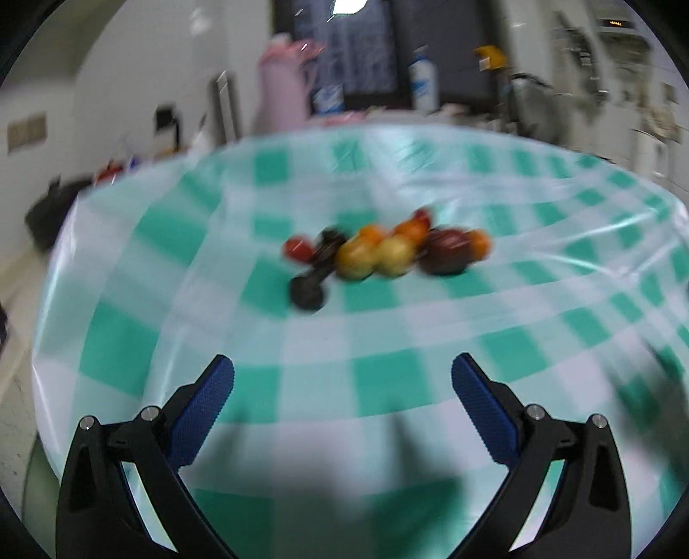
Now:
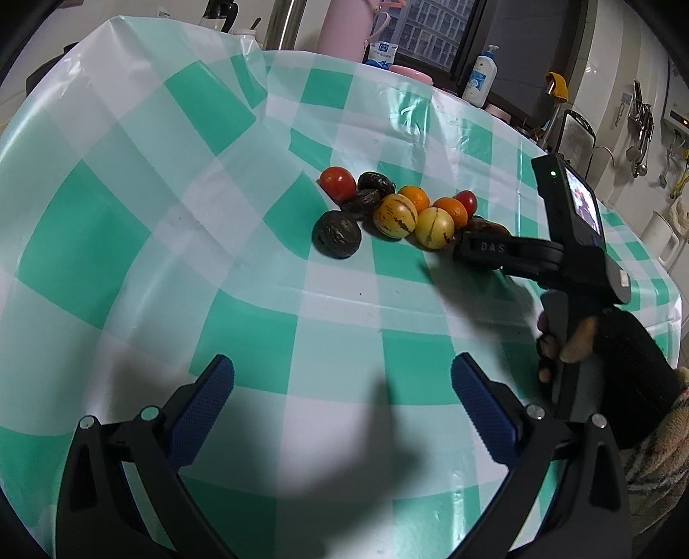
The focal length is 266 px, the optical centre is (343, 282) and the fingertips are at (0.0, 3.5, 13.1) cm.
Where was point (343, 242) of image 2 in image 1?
[311, 297]
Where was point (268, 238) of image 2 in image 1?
[249, 310]
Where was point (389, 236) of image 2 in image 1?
[356, 277]
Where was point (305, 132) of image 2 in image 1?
[265, 213]
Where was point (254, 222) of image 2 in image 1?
[233, 303]
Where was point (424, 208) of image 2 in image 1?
[380, 241]
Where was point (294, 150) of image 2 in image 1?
[259, 232]
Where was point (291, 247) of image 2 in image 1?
[270, 312]
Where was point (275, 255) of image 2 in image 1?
[259, 322]
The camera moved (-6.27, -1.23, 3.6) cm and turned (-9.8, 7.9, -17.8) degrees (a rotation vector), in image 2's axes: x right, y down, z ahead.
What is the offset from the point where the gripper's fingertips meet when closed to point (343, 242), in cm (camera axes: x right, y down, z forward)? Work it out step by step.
Same point in image 1: (311, 297)
Lens distortion: small
Corrected for the turn = (311, 297) rotated by (9.8, -7.9, 17.8) degrees = (277, 235)
Parallax in x = 277 − 343 = -66 px
Pixels from centre = 277 − 343 = -66 px
Depth = (focal length × move right − pixels from centre × move ahead) ÷ parallax = (266 × (-6.27) − (-66) × 3.6) ÷ (-66) = (-1667.82 − (-237.6)) ÷ (-66) = -1430.22 ÷ (-66) = 21.7 cm
Right of the camera = (x − centre x) × depth ÷ focal length = (343 − 343) × 21.7 ÷ 266 = 0.0 cm
Down from the camera = (y − centre y) × depth ÷ focal length = (242 − 282) × 21.7 ÷ 266 = -3.3 cm
From the fingertips = (right, down, depth) − fingertips = (0.0, -3.3, 21.7) − (0.0, 3.5, 13.1) = (0.0, -6.8, 8.6) cm
Would the fingertips close on that exact spot? no
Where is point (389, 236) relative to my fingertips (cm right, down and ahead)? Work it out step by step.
Same point in image 1: (356, 277)
Lens distortion: small
Corrected for the turn = (356, 277) rotated by (9.8, -7.9, 17.8) degrees = (328, 230)
Parallax in x = 328 − 389 = -61 px
Pixels from centre = 328 − 343 = -15 px
Depth = (focal length × move right − pixels from centre × move ahead) ÷ parallax = (266 × (-6.27) − (-15) × 3.6) ÷ (-61) = (-1667.82 − (-54)) ÷ (-61) = -1613.82 ÷ (-61) = 26.5 cm
Right of the camera = (x − centre x) × depth ÷ focal length = (389 − 343) × 26.5 ÷ 266 = 4.6 cm
Down from the camera = (y − centre y) × depth ÷ focal length = (236 − 282) × 26.5 ÷ 266 = -4.6 cm
From the fingertips = (right, down, depth) − fingertips = (4.6, -4.6, 26.5) − (0.0, 3.5, 13.1) = (4.6, -8.1, 13.4) cm
Would the fingertips close on that exact spot? no
